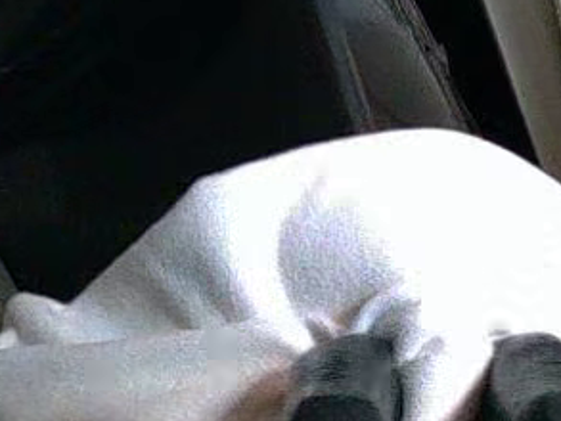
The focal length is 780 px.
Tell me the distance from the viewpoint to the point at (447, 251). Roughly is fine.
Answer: 11 cm.
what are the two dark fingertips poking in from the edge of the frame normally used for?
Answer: They're normally used for gripping and holding objects.
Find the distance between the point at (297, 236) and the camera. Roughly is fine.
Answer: 12 cm.
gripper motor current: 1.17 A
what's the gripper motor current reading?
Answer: The gripper motor current is 1.17 A.
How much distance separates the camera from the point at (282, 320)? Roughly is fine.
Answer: 12 cm.
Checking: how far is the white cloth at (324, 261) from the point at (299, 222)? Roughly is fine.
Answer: 1 cm.
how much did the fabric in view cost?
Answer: can't tell from the photo
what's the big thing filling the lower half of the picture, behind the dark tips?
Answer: a crumpled white cloth
